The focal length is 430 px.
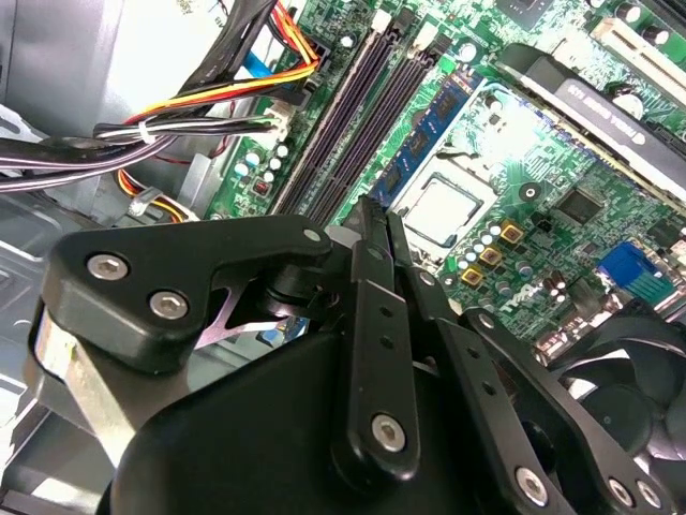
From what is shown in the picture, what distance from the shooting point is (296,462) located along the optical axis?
6.2cm

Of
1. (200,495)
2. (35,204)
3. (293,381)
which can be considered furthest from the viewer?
(35,204)

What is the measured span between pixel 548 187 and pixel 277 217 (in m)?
0.184

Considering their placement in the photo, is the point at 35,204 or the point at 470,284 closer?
the point at 35,204

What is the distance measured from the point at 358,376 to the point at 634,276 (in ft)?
0.747

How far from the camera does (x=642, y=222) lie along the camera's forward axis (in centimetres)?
24.5

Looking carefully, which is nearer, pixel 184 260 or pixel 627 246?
pixel 184 260

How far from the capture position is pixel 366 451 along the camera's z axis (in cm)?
6.0

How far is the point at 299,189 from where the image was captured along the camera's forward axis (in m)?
0.247

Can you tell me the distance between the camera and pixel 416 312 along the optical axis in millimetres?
114

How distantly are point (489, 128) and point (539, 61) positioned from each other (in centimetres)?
7.8

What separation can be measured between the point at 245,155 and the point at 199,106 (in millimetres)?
57

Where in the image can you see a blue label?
(428, 141)

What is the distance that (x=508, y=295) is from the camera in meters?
0.278

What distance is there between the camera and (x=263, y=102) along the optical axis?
23.1cm

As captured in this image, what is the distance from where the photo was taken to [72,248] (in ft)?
0.243

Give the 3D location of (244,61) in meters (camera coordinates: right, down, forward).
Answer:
(-0.041, -0.081, 0.178)

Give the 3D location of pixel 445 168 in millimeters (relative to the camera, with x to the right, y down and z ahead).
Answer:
(57, -47, 234)
